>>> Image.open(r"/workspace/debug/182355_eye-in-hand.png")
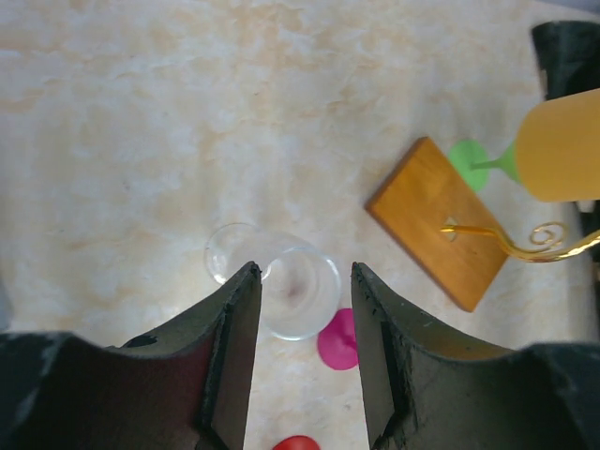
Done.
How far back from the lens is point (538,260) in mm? roughly 339 mm
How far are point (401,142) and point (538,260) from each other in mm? roughly 204 mm
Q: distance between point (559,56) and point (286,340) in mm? roughly 561 mm
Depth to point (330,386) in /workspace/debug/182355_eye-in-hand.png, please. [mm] roughly 434 mm
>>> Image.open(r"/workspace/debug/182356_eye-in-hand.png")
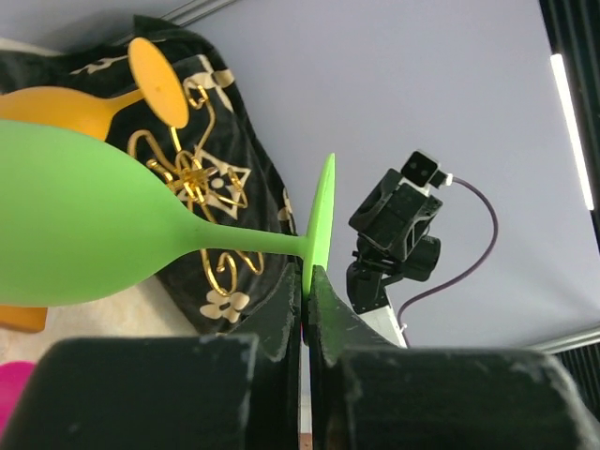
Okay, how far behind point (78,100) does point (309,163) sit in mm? roughly 535 mm
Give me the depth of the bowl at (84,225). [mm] roughly 128 mm
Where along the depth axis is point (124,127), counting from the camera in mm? roughly 616 mm
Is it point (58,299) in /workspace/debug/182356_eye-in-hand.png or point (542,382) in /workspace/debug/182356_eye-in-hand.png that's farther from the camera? point (58,299) in /workspace/debug/182356_eye-in-hand.png
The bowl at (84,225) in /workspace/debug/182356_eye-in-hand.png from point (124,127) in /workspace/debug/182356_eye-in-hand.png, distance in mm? roughly 563 mm
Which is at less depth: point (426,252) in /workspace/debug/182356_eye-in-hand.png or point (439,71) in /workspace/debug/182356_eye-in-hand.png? point (426,252) in /workspace/debug/182356_eye-in-hand.png
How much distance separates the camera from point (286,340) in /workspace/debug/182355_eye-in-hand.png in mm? roughly 399 mm
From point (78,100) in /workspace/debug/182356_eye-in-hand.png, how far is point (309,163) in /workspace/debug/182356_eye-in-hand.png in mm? roughly 573 mm
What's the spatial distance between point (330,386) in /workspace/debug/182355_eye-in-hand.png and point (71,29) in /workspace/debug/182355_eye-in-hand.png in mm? roughly 450 mm
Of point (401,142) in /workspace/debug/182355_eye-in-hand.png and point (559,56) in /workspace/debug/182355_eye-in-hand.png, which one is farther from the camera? point (559,56) in /workspace/debug/182355_eye-in-hand.png
